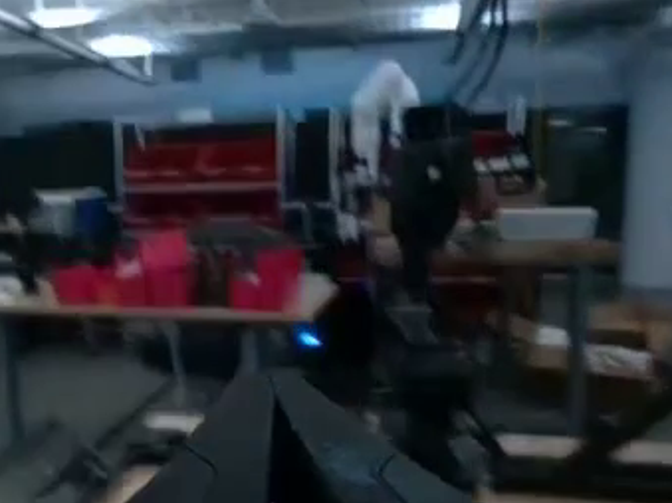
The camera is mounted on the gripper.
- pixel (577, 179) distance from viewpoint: 16.3 feet
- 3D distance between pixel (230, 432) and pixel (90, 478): 2.4 feet
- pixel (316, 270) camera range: 9.8 feet
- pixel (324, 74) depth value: 15.5 feet
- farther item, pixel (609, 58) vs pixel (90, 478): pixel (609, 58)
